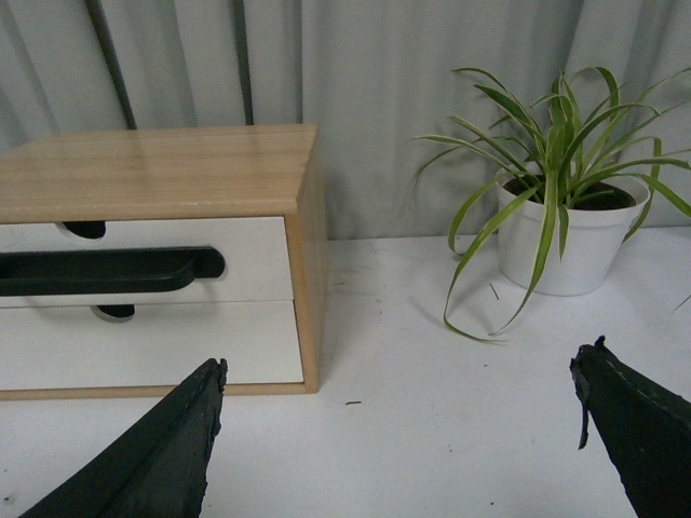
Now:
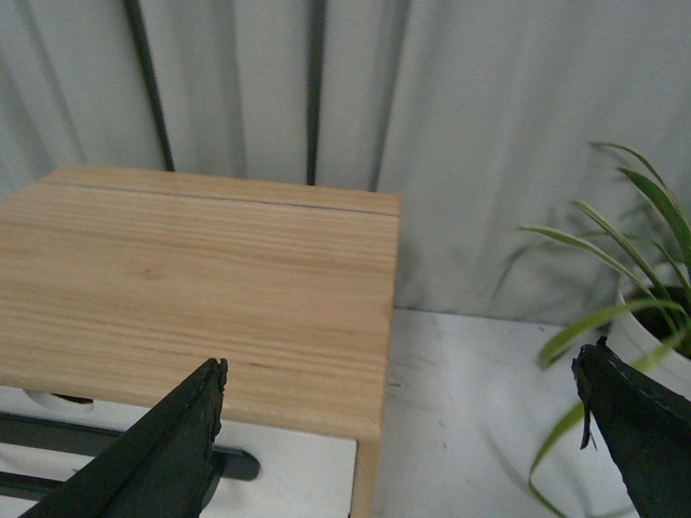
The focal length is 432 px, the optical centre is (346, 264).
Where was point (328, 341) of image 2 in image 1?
[263, 177]
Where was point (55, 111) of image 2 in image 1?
[34, 96]
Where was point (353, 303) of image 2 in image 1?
[280, 164]
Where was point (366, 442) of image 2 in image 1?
[289, 216]
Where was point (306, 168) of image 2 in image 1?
[244, 118]
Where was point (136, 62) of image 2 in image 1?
[99, 46]
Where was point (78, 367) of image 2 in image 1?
[92, 202]
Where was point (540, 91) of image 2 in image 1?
[407, 33]
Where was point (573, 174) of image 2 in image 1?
[447, 96]
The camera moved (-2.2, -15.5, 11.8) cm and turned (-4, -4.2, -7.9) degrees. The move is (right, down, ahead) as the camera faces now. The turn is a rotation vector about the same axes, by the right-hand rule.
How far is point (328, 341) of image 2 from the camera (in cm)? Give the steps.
In image 1: (263, 177)
Lens distortion: small
Corrected for the turn = (263, 177) rotated by (4, 4.2, 7.9) degrees = (309, 138)
Parallax in y = 138 - 341 = -203 px
Pixels from centre = 138 - 264 = -126 px
Depth = (focal length * move down - pixels from centre * move ahead) / parallax = (432 * (-15.5) - (-126) * 11.8) / (-203) = (-6696 - (-1486.8)) / (-203) = -5209.2 / (-203) = 25.7 cm
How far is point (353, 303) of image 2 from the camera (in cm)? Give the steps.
In image 1: (280, 164)
Lens distortion: small
Corrected for the turn = (280, 164) rotated by (4, 4.2, 7.9) degrees = (328, 126)
Parallax in y = 126 - 303 = -177 px
Pixels from centre = 126 - 264 = -138 px
Depth = (focal length * move down - pixels from centre * move ahead) / parallax = (432 * (-15.5) - (-138) * 11.8) / (-177) = (-6696 - (-1628.4)) / (-177) = -5067.6 / (-177) = 28.6 cm
